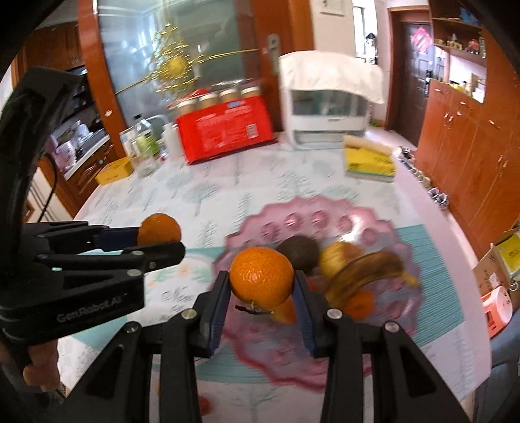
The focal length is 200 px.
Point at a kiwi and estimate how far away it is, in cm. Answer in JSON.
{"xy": [297, 251], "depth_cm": 26.0}
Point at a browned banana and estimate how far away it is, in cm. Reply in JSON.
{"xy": [367, 273], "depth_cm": 19.4}
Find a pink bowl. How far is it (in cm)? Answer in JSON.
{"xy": [312, 215], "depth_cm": 31.5}
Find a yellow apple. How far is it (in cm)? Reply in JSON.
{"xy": [338, 257], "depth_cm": 24.2}
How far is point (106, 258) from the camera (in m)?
0.077
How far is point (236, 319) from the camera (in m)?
0.211
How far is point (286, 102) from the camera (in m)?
0.470
